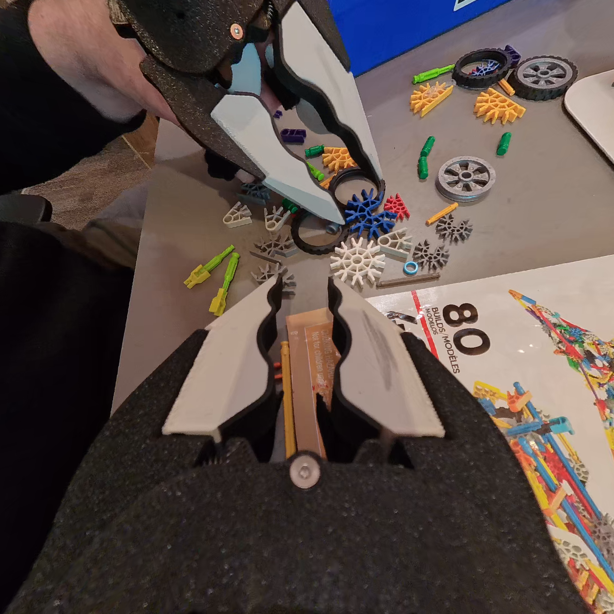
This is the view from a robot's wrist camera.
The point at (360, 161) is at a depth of seventeen centimetres.
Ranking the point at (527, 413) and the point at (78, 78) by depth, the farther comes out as the point at (78, 78).
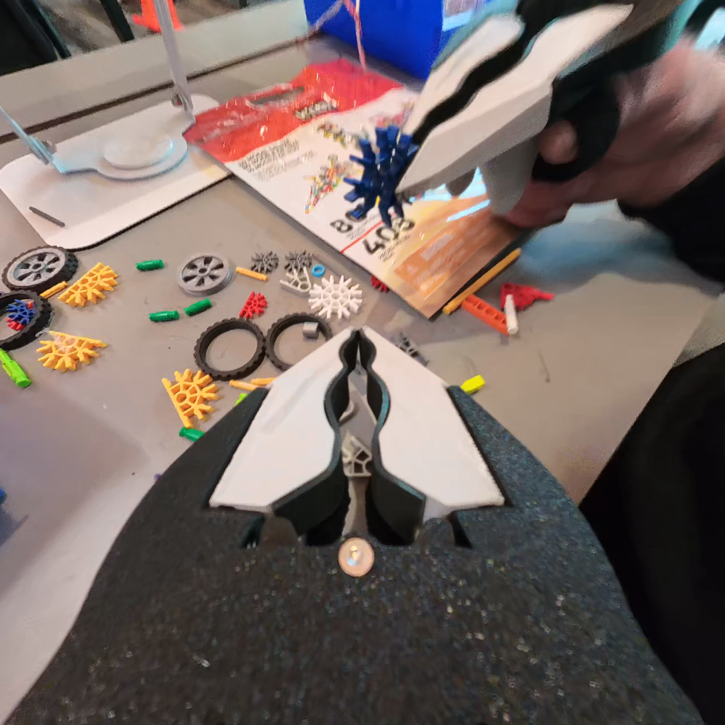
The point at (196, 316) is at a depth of twenty-one centimetres.
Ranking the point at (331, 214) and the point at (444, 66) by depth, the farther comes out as the point at (331, 214).
